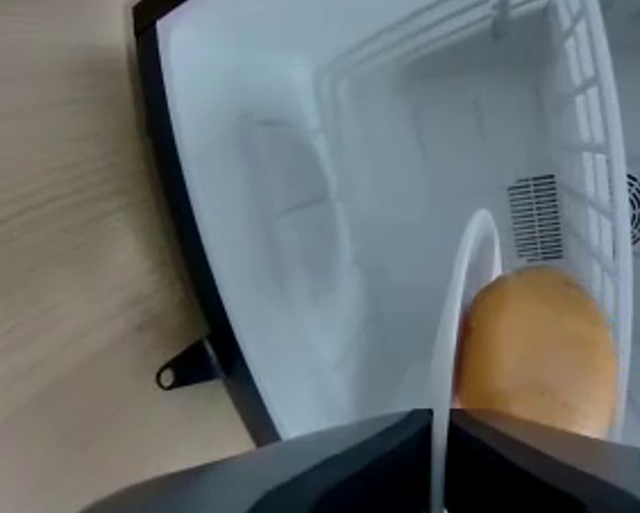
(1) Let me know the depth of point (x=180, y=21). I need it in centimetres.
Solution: Approximately 15.1 centimetres.
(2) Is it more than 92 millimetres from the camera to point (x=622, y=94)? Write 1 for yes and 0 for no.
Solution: 1
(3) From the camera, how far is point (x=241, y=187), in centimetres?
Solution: Point (x=241, y=187) sits about 19.9 centimetres away.
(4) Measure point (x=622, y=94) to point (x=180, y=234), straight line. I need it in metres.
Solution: They're about 0.345 metres apart.
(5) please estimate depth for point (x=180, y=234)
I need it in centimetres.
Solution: Approximately 18.8 centimetres.
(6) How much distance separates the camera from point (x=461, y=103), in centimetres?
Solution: About 27.3 centimetres from the camera.
